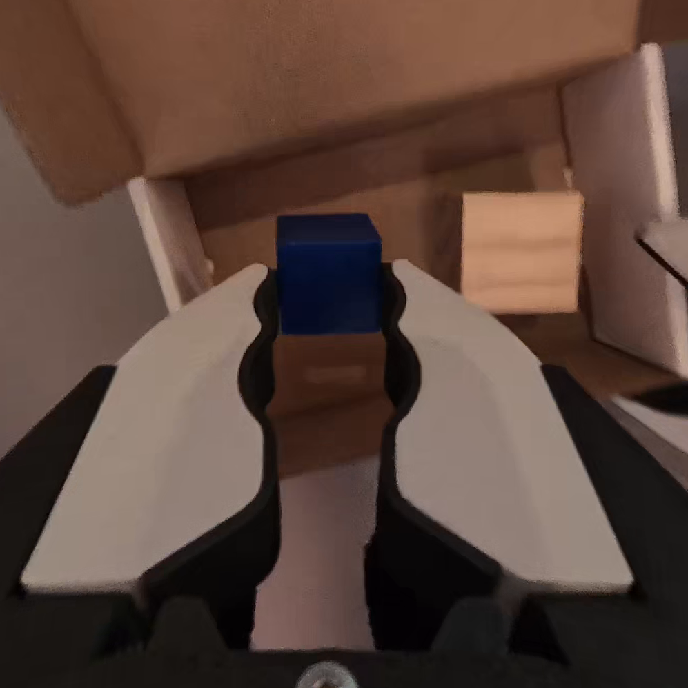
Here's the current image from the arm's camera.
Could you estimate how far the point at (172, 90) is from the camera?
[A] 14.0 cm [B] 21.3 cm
A
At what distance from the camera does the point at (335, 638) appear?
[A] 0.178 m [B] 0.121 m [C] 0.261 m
C
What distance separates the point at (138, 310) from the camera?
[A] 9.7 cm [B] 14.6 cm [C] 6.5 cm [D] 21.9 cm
D
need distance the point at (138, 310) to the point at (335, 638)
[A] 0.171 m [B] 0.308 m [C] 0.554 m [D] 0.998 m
A
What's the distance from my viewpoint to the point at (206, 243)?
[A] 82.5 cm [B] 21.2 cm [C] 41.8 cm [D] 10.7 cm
B
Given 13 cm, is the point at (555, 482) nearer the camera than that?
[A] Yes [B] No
A
